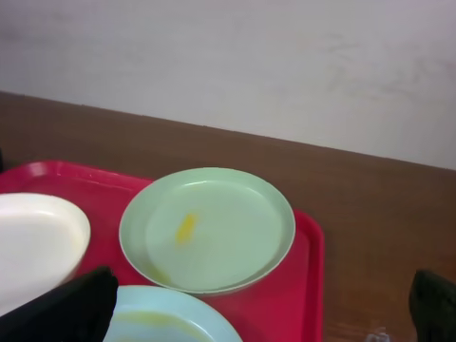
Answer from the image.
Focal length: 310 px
Q1. What lateral correction lines the TCP up with the white plate near 24,229?
Options: right: 257 mm | left: 257 mm
A1. left: 257 mm

Q2. What's the approach-axis offset to the white plate near 24,229 from the fingertips?
Options: 199 mm | 67 mm | 115 mm | 343 mm
A2. 199 mm

